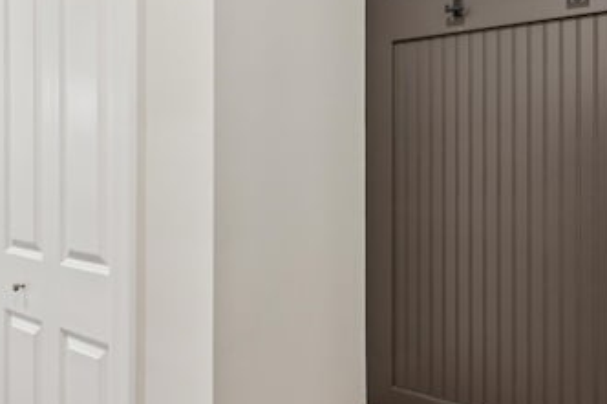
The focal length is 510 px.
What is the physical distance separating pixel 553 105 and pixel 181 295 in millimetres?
957

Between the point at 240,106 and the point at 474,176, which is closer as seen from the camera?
the point at 240,106

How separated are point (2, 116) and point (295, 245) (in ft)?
3.46

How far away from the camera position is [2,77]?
5.25 ft

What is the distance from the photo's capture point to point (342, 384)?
145 cm

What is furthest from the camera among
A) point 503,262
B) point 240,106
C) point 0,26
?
point 0,26

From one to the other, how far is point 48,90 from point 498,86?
4.03ft

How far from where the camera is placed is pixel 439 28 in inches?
52.3

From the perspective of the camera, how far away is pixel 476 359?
136cm

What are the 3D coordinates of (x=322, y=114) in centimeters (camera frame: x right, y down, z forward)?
(5, -23, 131)

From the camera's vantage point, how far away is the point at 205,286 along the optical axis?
1.05 meters

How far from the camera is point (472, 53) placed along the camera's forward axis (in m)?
1.29

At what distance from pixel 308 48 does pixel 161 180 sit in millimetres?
477

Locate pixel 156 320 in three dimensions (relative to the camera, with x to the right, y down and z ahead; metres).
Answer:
(-0.32, 0.26, 1.16)

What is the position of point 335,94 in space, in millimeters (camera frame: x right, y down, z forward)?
(88, -294, 1359)

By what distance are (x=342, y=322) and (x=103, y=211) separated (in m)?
0.70

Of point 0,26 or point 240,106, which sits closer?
point 240,106

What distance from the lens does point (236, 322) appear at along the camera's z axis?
3.57ft

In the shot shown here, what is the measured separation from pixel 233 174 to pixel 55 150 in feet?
2.23

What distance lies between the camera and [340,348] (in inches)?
56.5

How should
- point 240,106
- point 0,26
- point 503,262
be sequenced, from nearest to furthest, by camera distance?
point 240,106, point 503,262, point 0,26

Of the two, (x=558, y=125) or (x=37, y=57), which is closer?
(x=558, y=125)

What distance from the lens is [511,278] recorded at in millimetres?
1291
